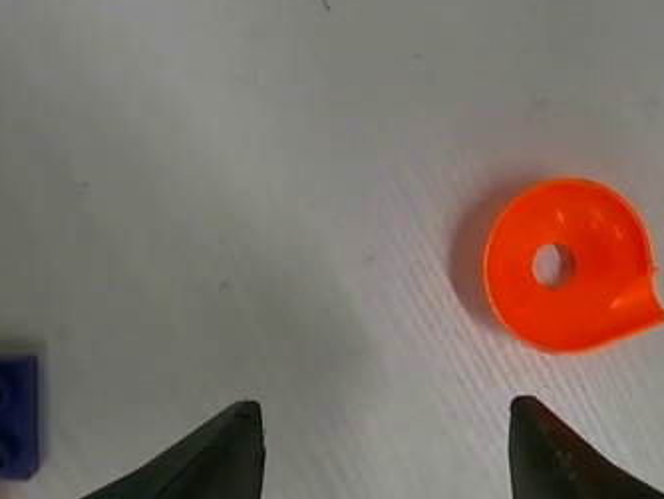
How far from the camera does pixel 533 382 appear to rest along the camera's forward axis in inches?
8.76

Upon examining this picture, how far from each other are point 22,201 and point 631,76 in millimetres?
170

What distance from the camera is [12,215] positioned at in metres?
0.213

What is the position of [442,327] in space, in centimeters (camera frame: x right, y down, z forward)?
(3.1, 2.2, 22.1)

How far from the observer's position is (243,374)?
0.713 ft

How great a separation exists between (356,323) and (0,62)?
4.45 inches

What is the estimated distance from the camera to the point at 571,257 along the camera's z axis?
0.218 metres

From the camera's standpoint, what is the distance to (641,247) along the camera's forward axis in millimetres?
206

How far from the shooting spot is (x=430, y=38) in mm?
219

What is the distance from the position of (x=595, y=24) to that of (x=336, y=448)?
0.141 meters

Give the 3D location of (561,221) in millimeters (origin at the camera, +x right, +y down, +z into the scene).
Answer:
(62, -8, 210)

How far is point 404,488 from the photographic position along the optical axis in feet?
0.724

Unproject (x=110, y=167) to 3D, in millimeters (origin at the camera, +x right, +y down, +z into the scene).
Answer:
(-57, -21, 214)

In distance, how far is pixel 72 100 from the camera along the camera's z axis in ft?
0.700

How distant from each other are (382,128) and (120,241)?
76mm

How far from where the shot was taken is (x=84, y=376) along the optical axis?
0.214 meters

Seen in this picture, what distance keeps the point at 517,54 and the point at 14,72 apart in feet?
0.436

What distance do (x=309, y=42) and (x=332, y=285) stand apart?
2.58 inches
